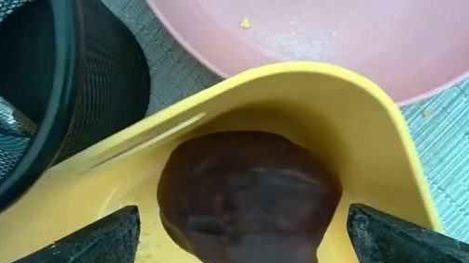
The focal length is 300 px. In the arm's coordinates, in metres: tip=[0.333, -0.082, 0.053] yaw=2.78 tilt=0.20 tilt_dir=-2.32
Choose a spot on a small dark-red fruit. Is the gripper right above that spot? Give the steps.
Small dark-red fruit: at (249, 206)
Spot straight below the gripper: (245, 220)
Gap right in the image ~ 0.002 m
Gap up in the image ~ 0.005 m
Image right, in the arm's axes = (cos(yaw), sin(yaw)) = (cos(2.78), sin(2.78)) = (-0.935, 0.354)
Image up, in the arm's axes = (-sin(yaw), cos(yaw)) = (-0.354, -0.935)
Move = gap right * image right + gap up * image up = 0.002 * (-0.935, 0.354) + 0.005 * (-0.354, -0.935) = (-0.004, -0.004) m
New position = tip + move = (0.333, -0.082) + (-0.004, -0.004) = (0.329, -0.086) m
Distance to move = sqrt((-0.004)**2 + (-0.004)**2) = 0.006 m
Lined up (within 0.02 m)? 0.006 < 0.02, so yes
